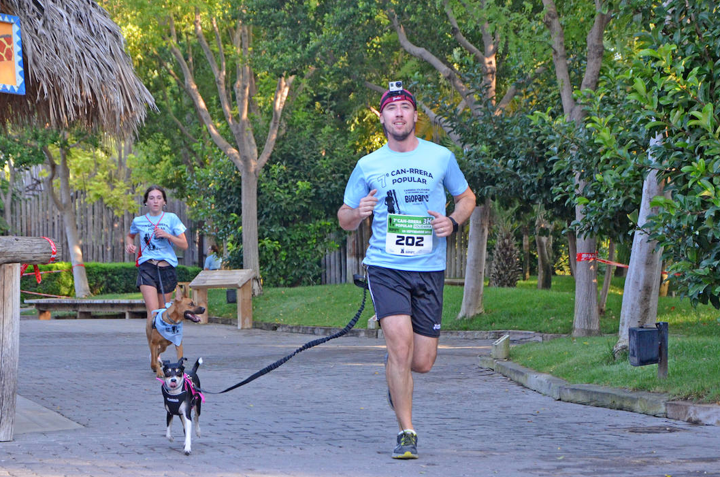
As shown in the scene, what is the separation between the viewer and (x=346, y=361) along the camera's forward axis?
1364 cm

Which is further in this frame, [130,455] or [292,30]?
[292,30]

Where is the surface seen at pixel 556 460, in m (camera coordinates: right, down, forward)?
(1.20, 1.36, 6.15)

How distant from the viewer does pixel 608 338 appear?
14.1 meters

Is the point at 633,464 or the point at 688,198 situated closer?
the point at 633,464

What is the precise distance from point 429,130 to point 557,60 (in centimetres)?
1074

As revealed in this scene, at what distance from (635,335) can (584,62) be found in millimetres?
9995

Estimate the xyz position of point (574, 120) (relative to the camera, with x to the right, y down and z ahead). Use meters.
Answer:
(3.14, -1.74, 14.78)

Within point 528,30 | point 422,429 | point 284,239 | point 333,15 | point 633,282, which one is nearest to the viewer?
point 422,429

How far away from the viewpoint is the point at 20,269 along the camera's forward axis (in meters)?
7.09

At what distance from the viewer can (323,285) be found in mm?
26422

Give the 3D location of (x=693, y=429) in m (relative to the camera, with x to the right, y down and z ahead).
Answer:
(2.53, 1.45, 7.63)

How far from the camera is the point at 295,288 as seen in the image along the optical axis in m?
25.8

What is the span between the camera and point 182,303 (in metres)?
10.5

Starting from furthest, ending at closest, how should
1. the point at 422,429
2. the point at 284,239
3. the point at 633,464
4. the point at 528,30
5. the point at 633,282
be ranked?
1. the point at 284,239
2. the point at 528,30
3. the point at 633,282
4. the point at 422,429
5. the point at 633,464

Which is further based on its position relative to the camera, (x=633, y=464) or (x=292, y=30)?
(x=292, y=30)

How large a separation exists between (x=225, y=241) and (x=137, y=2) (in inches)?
339

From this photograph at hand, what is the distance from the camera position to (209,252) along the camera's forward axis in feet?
110

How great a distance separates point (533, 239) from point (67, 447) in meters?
33.1

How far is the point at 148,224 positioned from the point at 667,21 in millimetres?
6116

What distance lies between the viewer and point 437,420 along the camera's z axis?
8095 millimetres

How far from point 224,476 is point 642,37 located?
5.23 metres

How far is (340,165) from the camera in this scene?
28165 mm
